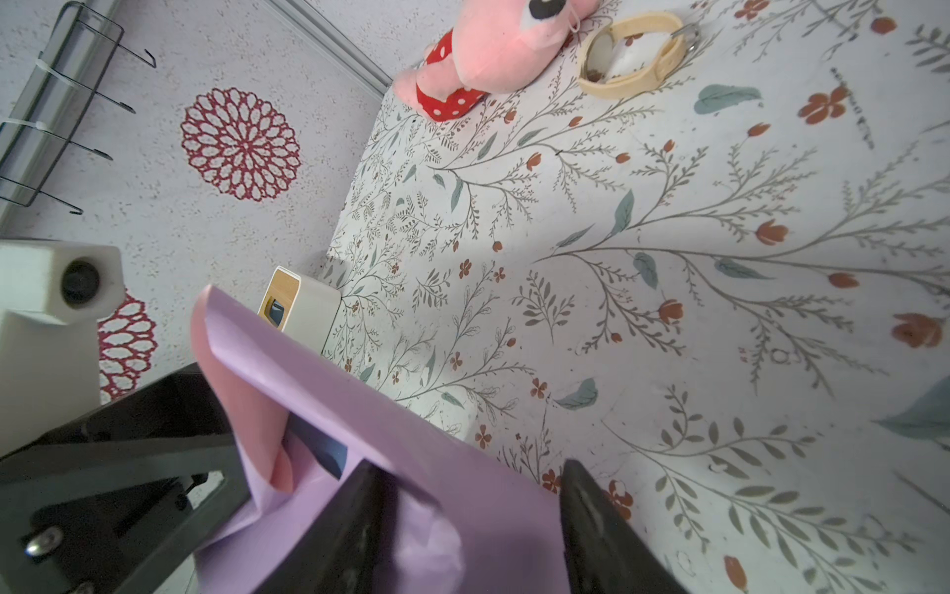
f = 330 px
* **fingertip closer (the pink plush toy at [493, 54] or the beige watch at [644, 81]):** The beige watch.
